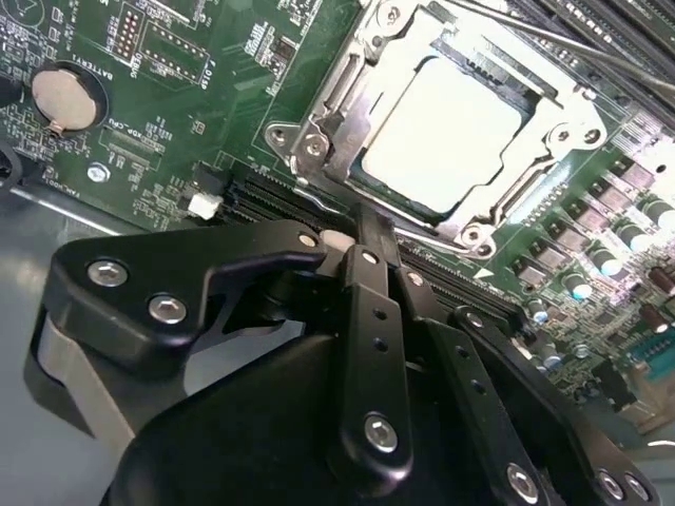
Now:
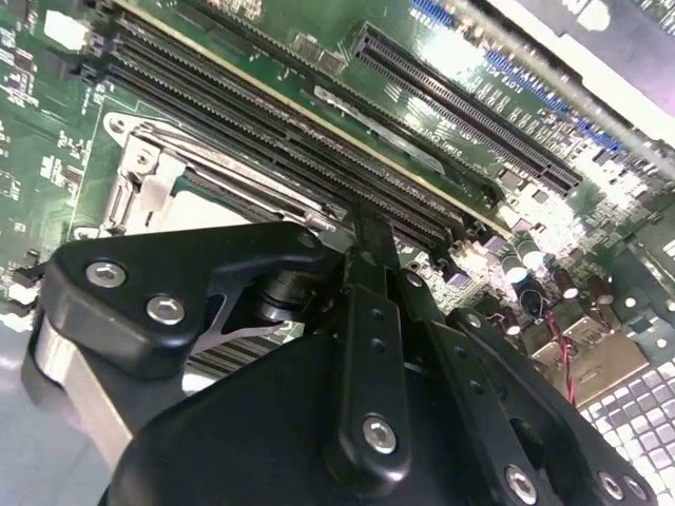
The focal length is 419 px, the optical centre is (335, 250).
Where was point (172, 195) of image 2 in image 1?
[416, 70]
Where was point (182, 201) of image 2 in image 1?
[427, 76]
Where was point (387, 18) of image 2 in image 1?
out of view
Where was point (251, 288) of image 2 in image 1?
on the gripper
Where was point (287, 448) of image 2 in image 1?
on the gripper
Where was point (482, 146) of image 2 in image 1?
out of view
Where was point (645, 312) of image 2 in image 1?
out of view
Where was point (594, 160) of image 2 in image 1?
out of view
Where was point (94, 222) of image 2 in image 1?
[291, 118]
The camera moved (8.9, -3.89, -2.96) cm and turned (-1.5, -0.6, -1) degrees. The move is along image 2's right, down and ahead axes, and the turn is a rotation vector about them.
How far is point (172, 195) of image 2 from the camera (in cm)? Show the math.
Same point in image 1: (416, 70)
Lens distortion: small
With the camera's turn undone = (416, 70) rotated by (1.5, 0.6, 1) degrees = (425, 58)
Disparity in x = 425 - 172 = 253 px
Pixels from centre = 425 - 335 = 90 px
Depth = (focal length · move right - pixels from centre · move ahead) / disparity = (419 · 8.9 - 90 · (-2.96)) / 253 = (3729.1 - (-266.4)) / 253 = 3995.5 / 253 = 15.8 cm
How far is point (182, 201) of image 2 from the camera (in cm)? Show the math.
Same point in image 1: (427, 76)
Lens distortion: small
With the camera's turn undone = (427, 76) rotated by (1.5, 0.6, 1) degrees = (436, 64)
Disparity in x = 436 - 182 = 254 px
Pixels from centre = 436 - 335 = 101 px
Depth = (focal length · move right - pixels from centre · move ahead) / disparity = (419 · 8.9 - 101 · (-2.96)) / 254 = (3729.1 - (-298.96)) / 254 = 4028.06 / 254 = 15.9 cm
